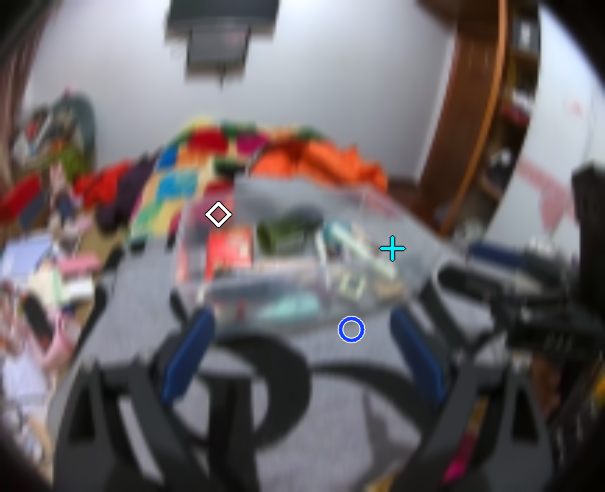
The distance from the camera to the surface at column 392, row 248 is 29.4 cm.
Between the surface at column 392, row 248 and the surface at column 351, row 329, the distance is 13.5 cm.
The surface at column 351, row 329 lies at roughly 21.0 cm from the camera.
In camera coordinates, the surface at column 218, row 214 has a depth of 28.0 cm.
